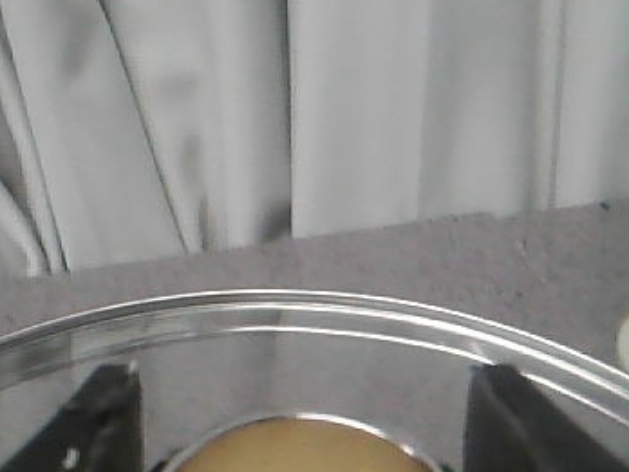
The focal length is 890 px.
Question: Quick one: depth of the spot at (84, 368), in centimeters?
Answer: 22.9 cm.

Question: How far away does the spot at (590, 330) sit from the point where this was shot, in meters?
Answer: 0.493 m.

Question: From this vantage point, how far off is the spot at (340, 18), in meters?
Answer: 0.528 m.

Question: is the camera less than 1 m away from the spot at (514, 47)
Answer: Yes.

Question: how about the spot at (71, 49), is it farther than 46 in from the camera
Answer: No.

